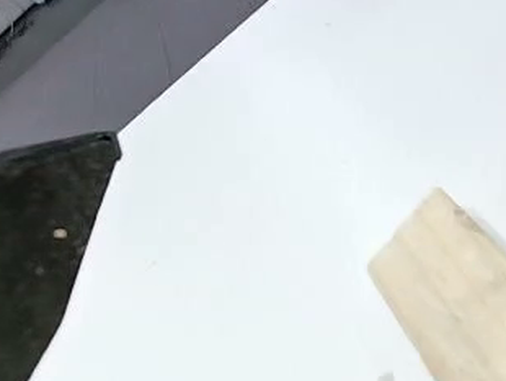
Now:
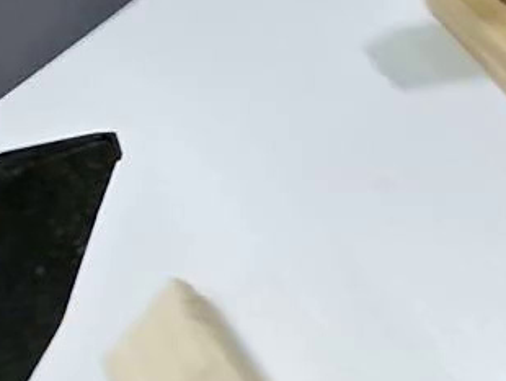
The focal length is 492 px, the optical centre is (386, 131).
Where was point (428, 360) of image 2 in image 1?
out of view
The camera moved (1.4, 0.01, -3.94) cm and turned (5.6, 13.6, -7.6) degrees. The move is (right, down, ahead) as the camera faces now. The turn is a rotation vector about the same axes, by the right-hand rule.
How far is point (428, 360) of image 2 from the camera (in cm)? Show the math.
Match in image 1: out of view, so can't triangulate
Depth by eye ~ 16.5 cm
